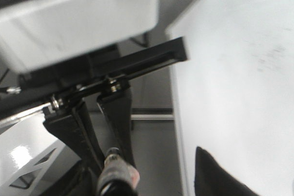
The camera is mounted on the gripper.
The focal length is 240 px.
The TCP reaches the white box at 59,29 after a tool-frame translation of 1.3 inches to the left, 2.7 inches up and 0.0 inches back.
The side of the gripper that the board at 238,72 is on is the right.
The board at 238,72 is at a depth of 18.7 inches.
